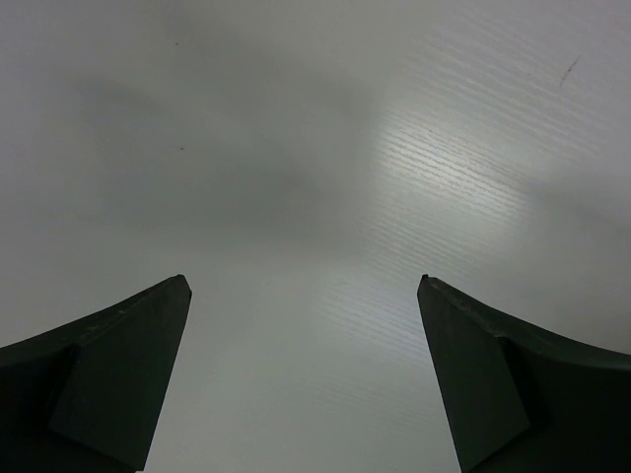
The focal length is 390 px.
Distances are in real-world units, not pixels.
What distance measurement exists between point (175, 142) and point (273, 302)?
113 mm

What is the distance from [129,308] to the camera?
108mm

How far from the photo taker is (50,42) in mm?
197

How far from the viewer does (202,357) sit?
0.869ft

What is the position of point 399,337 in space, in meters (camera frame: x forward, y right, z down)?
(0.258, 0.054, 0.067)

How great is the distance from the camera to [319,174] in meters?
0.220

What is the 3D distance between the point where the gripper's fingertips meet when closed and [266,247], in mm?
91

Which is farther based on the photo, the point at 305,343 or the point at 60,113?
the point at 305,343

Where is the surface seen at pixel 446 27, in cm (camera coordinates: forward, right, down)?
(19.2, 6.4, -10.5)

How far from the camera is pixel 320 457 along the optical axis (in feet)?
0.973

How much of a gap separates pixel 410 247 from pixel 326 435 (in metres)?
0.160

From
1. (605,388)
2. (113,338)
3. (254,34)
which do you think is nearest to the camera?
(605,388)

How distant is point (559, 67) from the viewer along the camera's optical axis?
7.79 inches

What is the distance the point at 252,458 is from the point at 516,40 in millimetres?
328

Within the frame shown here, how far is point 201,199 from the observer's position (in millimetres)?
226

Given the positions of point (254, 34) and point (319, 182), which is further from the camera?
point (319, 182)

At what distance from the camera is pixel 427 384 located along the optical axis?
0.890 ft

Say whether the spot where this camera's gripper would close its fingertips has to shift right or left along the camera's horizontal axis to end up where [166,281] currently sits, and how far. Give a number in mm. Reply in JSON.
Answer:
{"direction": "left", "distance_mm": 47}

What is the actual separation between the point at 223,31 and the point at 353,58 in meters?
0.068

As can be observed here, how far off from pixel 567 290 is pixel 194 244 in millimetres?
236

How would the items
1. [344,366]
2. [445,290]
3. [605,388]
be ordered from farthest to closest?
1. [344,366]
2. [445,290]
3. [605,388]

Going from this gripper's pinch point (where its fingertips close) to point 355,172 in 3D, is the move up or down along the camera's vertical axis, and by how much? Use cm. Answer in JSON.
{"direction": "up", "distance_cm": 5.5}

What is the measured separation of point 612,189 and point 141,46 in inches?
10.68

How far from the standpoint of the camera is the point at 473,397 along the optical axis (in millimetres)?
99

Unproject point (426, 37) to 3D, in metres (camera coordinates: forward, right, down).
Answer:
(0.194, 0.054, -0.101)

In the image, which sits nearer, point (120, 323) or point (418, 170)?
point (120, 323)

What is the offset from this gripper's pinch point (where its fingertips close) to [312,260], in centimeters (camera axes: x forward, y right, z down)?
(8.9, 0.2, -0.4)
